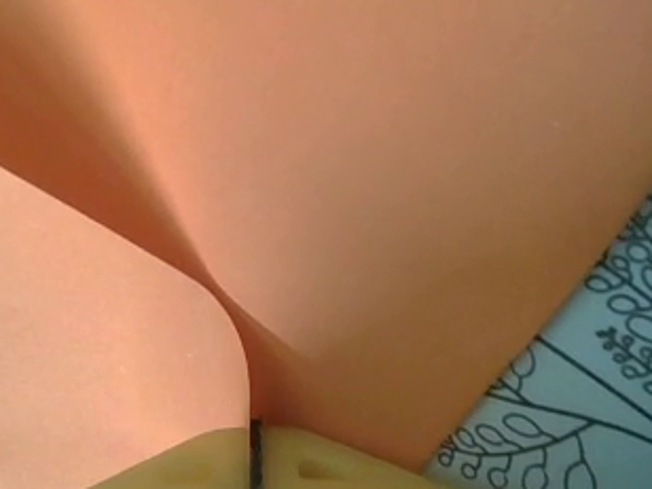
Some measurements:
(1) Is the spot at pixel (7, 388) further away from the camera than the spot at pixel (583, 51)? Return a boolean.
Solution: true
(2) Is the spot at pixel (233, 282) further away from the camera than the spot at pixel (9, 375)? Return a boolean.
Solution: false
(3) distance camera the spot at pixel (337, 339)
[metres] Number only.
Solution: 0.084
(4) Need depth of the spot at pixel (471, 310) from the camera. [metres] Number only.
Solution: 0.075
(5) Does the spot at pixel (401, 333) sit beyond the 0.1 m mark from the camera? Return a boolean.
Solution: false
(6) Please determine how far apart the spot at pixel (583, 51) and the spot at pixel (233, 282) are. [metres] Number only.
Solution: 0.044
